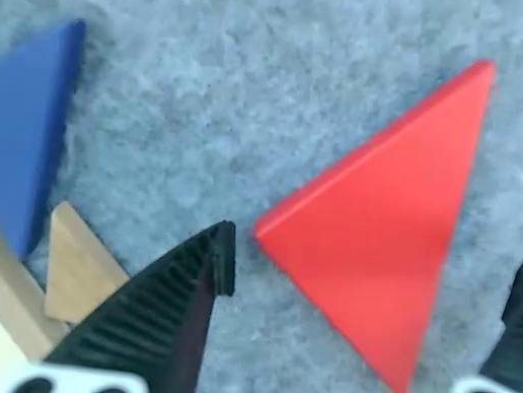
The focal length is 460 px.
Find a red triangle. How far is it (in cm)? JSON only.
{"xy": [384, 220], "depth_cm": 11.1}
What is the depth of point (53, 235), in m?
0.120
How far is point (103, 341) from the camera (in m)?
0.082
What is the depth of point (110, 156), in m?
0.120
